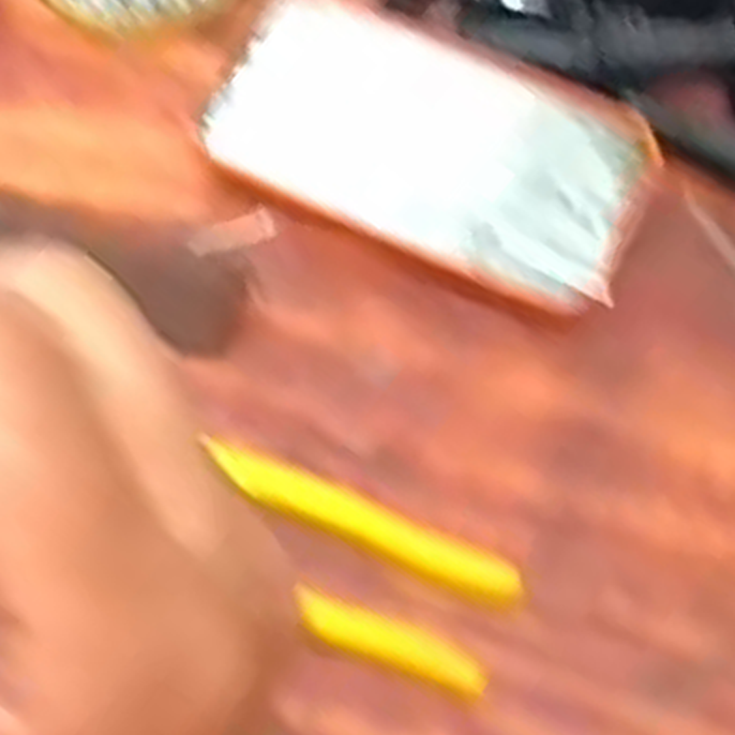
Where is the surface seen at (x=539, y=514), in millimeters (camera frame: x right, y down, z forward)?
(52, 44, 422)

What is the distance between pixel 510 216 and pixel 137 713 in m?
0.314

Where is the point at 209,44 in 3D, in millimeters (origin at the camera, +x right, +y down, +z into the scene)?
(-56, -115, 475)

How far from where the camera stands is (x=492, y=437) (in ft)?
1.413

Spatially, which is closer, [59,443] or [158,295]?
[59,443]

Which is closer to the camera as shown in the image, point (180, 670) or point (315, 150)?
point (180, 670)

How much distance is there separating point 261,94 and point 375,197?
0.053 meters

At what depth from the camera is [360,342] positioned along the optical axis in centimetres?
44.1

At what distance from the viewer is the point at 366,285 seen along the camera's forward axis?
449 millimetres

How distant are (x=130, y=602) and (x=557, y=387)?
0.295 m

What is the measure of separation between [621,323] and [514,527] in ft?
0.246

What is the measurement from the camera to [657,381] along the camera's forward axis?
43.5 cm

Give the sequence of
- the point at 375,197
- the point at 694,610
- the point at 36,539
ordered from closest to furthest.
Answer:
the point at 36,539 → the point at 694,610 → the point at 375,197

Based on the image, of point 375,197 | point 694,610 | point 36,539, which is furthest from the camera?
point 375,197

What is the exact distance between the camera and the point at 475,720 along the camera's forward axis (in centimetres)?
39.4

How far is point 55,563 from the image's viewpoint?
152 mm

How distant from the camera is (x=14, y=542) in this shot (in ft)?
0.499

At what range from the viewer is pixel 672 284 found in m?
0.443

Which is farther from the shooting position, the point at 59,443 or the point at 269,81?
the point at 269,81

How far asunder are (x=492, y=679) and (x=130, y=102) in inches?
8.92

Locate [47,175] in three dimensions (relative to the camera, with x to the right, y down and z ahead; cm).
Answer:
(-11.0, -6.6, 46.2)

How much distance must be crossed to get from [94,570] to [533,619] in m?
0.271

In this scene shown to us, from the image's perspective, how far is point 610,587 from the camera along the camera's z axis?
41.3 cm
